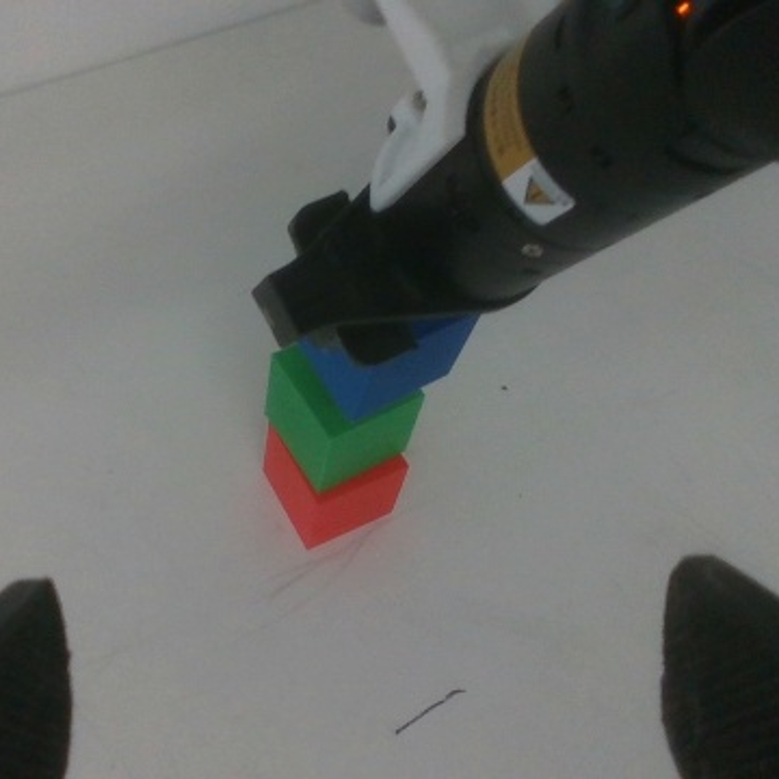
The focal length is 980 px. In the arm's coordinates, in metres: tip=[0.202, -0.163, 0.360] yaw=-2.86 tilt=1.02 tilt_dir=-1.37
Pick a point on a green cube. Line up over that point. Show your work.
Green cube: pixel (325, 412)
Where the gripper would land: below the picture
Error right in the picture ~ 0.016 m
Error up in the picture ~ 0.199 m
Picture right, in the arm's axes = (cos(yaw), sin(yaw)) = (cos(-2.86), sin(-2.86)) = (-0.961, -0.278)
Picture up, in the arm's axes = (-sin(yaw), cos(yaw)) = (0.278, -0.961)
Move = error right * picture right + error up * picture up = 0.016 * (-0.961, -0.278) + 0.199 * (0.278, -0.961) = (0.040, -0.196) m
New position = tip + move = (0.202, -0.163) + (0.040, -0.196) = (0.242, -0.359) m
Length of the move = sqrt(0.040**2 + (-0.196)**2) = 0.200 m
Already lined up (within 0.02 m)? 0.200 >= 0.02, so no
